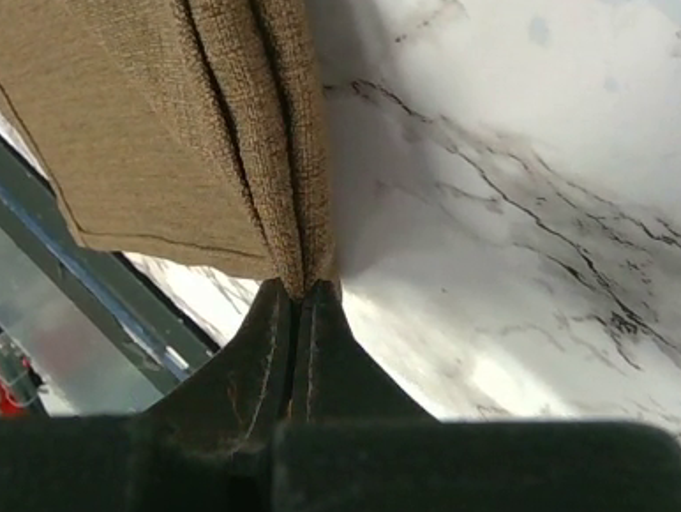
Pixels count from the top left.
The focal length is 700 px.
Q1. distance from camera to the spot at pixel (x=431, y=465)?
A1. It's 0.033 m away.

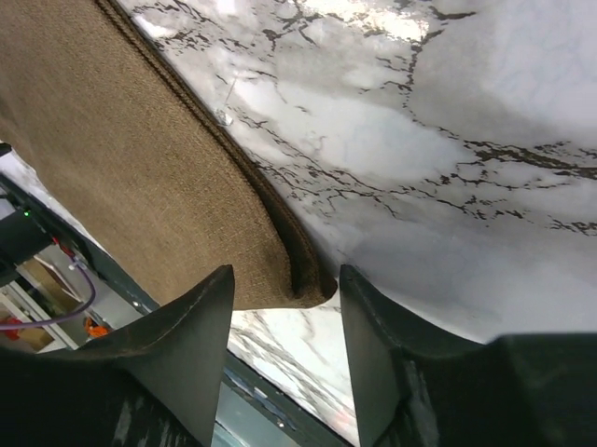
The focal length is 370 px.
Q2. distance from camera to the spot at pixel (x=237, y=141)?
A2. It's 0.139 m away.

